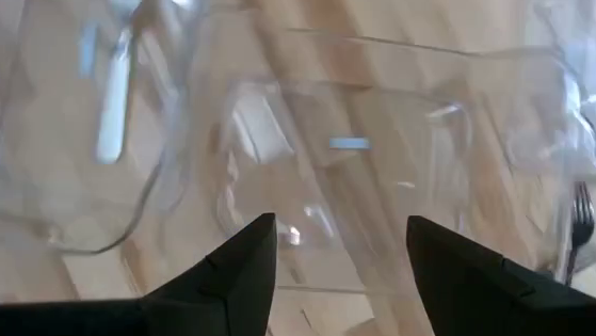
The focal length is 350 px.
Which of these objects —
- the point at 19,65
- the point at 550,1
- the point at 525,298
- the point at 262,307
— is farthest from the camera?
the point at 550,1

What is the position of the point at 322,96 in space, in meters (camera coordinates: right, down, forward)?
(0.022, -0.064, 0.308)

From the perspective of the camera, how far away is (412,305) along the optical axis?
0.313 m

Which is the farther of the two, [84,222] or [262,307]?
[84,222]

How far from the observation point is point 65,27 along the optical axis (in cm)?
29.4

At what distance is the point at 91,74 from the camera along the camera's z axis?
0.295 metres

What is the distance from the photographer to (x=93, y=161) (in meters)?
0.296

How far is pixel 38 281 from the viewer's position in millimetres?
295

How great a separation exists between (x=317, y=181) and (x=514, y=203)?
192mm

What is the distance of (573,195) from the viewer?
12.69 inches

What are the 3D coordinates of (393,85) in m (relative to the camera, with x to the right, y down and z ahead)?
(0.088, -0.075, 0.312)

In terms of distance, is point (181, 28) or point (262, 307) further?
point (181, 28)

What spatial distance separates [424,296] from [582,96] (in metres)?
0.356

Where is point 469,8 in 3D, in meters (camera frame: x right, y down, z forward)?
(0.163, -0.152, 0.316)

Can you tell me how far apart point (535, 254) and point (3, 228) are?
0.472 meters

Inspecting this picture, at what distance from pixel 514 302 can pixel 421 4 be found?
12.59 inches

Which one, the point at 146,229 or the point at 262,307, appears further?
the point at 146,229

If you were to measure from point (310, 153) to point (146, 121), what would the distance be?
0.465ft

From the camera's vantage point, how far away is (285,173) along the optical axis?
1.004ft

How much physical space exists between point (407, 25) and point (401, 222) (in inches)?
7.18

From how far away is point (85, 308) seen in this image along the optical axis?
0.118 feet

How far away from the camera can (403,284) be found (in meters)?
0.313

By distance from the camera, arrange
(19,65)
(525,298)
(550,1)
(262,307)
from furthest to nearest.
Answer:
1. (550,1)
2. (19,65)
3. (262,307)
4. (525,298)
